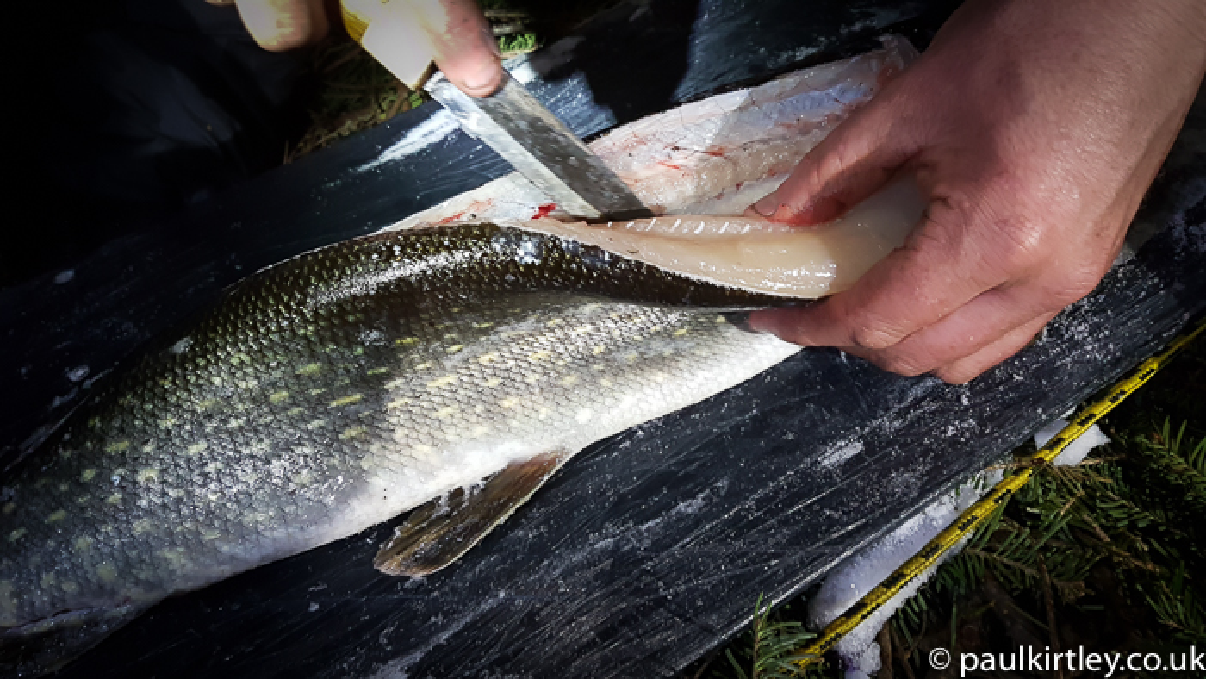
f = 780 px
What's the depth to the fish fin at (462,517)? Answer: 11.6 inches, roughly.
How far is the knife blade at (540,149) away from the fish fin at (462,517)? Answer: I'd say 5.5 inches.
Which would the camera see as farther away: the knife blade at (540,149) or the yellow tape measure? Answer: The yellow tape measure is the more distant one.
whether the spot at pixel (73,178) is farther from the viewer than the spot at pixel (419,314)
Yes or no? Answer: Yes.
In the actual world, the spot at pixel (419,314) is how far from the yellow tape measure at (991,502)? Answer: It's about 8.9 inches.
